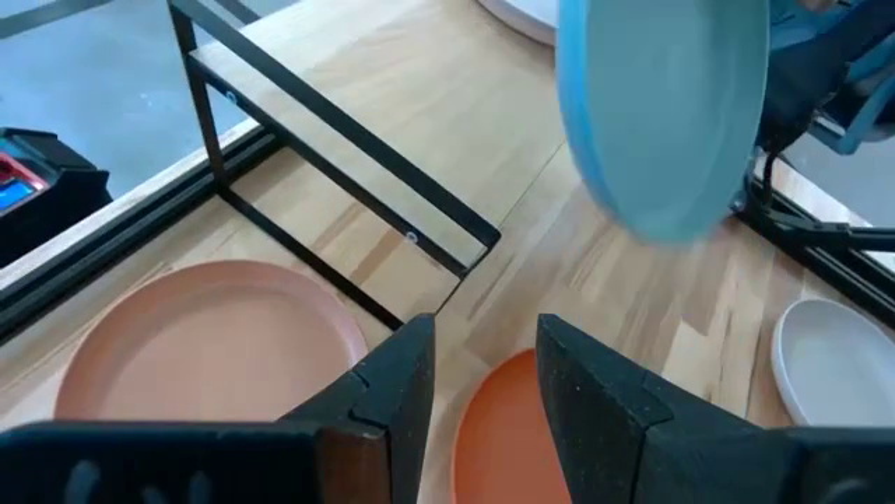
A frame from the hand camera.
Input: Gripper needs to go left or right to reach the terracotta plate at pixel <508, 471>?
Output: The terracotta plate at pixel <508, 471>? right.
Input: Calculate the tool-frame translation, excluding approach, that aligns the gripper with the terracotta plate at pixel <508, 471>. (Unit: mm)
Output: Go 32 mm to the right and 206 mm down.
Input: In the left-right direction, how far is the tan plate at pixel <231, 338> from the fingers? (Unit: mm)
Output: 169 mm to the left, more or less.
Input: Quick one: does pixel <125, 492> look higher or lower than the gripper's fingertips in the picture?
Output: Pixel <125, 492> is lower in the picture.
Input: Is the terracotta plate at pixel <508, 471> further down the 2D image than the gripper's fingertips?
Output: Yes.
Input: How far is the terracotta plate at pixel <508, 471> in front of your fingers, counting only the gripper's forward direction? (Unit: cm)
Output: About 16.2 cm along the axis.
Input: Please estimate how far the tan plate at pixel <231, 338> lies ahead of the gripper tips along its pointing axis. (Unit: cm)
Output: Looks like 18.8 cm.
